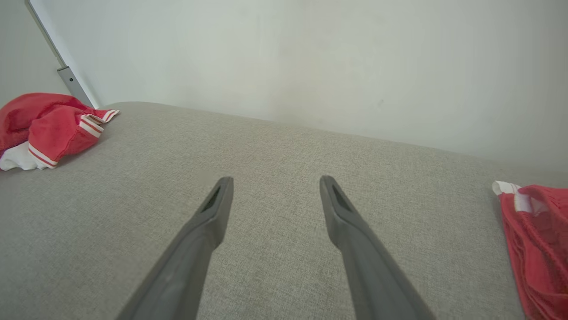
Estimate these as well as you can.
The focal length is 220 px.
The surface at (44,285) is at a depth of 16 centimetres.
The picture puts the surface at (404,206) at a depth of 20 centimetres.
As for the surface at (80,87) and the surface at (265,258), the farther away is the surface at (80,87).
The camera sees the surface at (258,297) at a depth of 15 centimetres.
